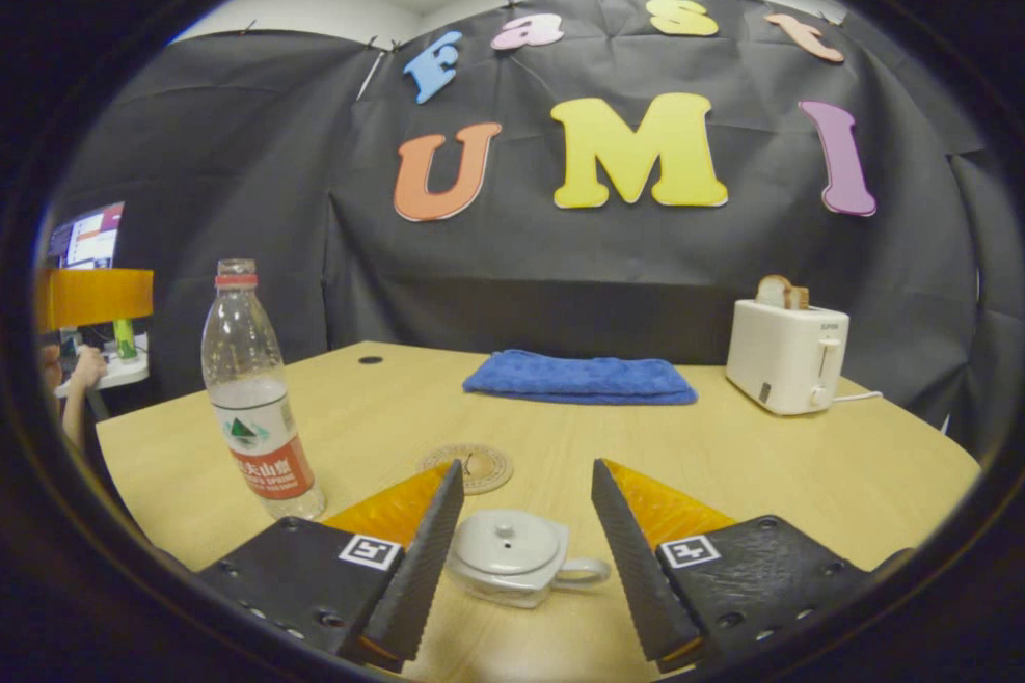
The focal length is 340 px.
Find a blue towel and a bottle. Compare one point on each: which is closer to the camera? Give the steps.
Blue towel: at (520, 375), depth: about 58.4 cm
Bottle: at (239, 347), depth: about 16.1 cm
Depths: 16.1 < 58.4
Answer: bottle
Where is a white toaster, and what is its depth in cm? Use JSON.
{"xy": [788, 342], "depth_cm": 35.5}
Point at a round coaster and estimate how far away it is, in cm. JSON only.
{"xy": [488, 468], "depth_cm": 31.1}
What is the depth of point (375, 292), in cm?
89.0
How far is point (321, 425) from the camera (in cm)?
39.6
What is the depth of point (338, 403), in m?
0.48
